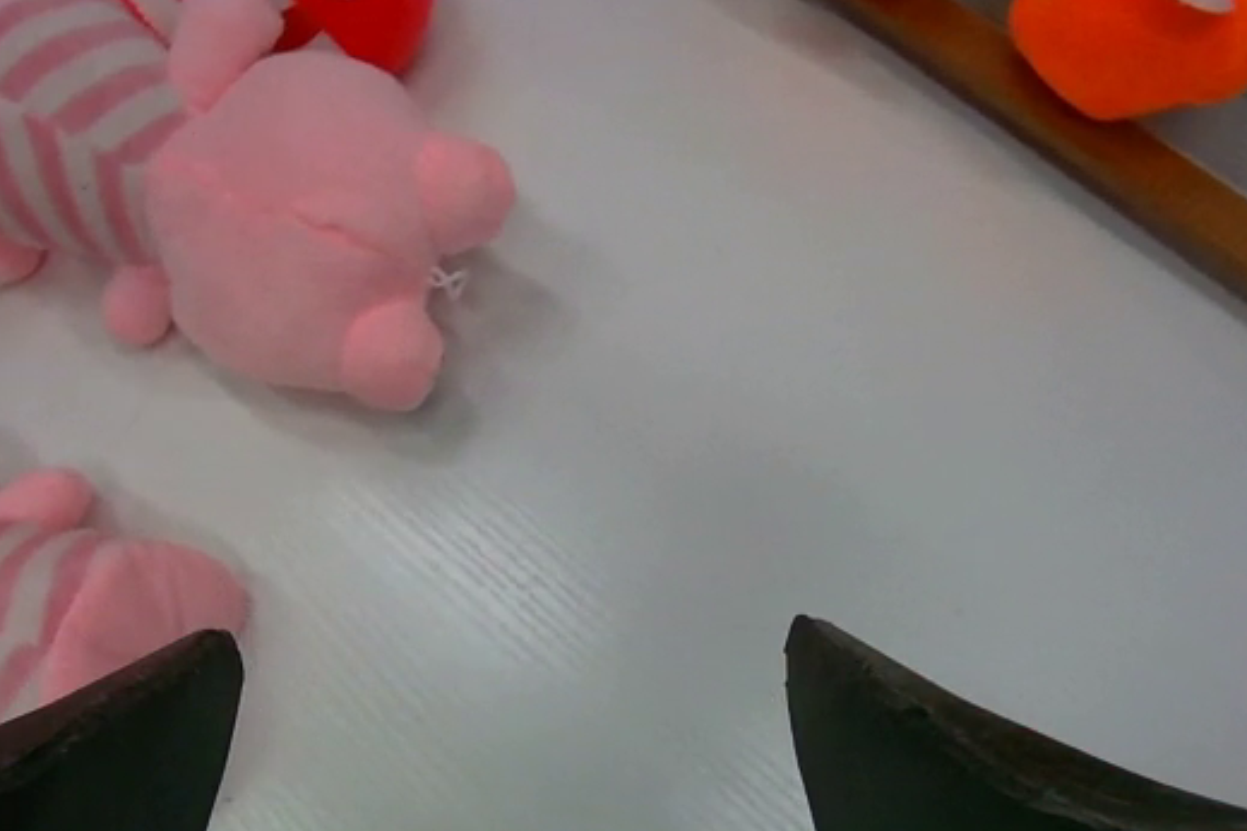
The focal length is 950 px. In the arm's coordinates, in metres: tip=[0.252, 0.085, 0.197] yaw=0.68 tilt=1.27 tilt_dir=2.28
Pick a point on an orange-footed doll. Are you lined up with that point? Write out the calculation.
Orange-footed doll: at (1132, 25)
Where the gripper would land, going straight down: (569, 787)
Error right in the picture ≈ 0.186 m
Error up in the picture ≈ 0.219 m
Picture right, in the arm's axes = (cos(yaw), sin(yaw)) = (cos(0.68), sin(0.68)) = (0.778, 0.629)
Picture up, in the arm's axes = (-sin(yaw), cos(yaw)) = (-0.629, 0.778)
Move = error right × picture right + error up × picture up = 0.186 × (0.778, 0.629) + 0.219 × (-0.629, 0.778) = (0.007, 0.287) m
Goal = tip + move = (0.252, 0.085) + (0.007, 0.287) = (0.259, 0.372) m
Length of the move = √(0.007² + 0.287²) = 0.287 m
Lined up (within 0.02 m)? 0.287 ≥ 0.02, so no
